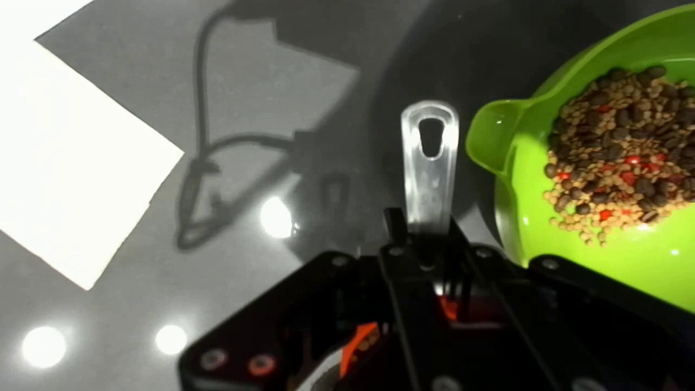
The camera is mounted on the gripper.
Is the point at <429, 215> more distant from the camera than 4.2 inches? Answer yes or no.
yes
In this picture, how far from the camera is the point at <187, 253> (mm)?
Depth: 300 millimetres.
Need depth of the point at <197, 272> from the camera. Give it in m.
That's 0.30 metres.
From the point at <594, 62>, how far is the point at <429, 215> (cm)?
About 16 centimetres, straight-line.
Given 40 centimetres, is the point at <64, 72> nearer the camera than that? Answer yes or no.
yes
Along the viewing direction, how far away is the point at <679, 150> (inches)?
10 inches.
